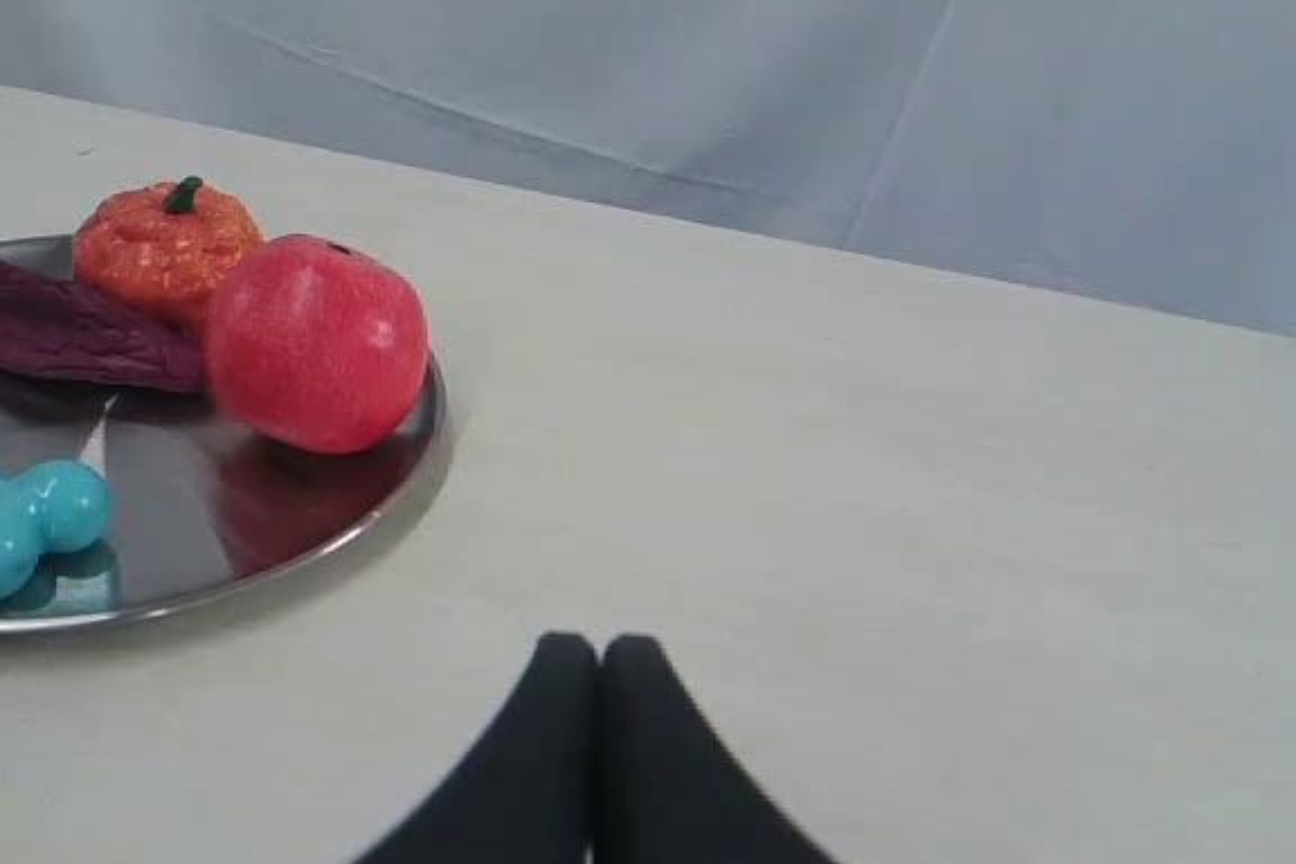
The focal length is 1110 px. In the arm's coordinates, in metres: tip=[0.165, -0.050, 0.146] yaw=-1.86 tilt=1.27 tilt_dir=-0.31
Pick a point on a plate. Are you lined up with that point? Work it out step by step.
Plate: pixel (385, 491)
Where the gripper would land, going straight down: below the image
Error right in the image ≈ -0.054 m
Error up in the image ≈ 0.237 m
Image right, in the arm's axes = (cos(yaw), sin(yaw)) = (cos(-1.86), sin(-1.86)) = (-0.285, -0.958)
Image up, in the arm's axes = (-sin(yaw), cos(yaw)) = (0.958, -0.285)
Move = error right · image right + error up · image up = -0.054 · (-0.285, -0.958) + 0.237 · (0.958, -0.285) = (0.242, -0.016) m
Goal = tip + move = (0.165, -0.050) + (0.242, -0.016) = (0.407, -0.066) m
Length of the move = √(0.242² + (-0.016)²) = 0.243 m
Lined up (within 0.02 m)? 0.243 ≥ 0.02, so no
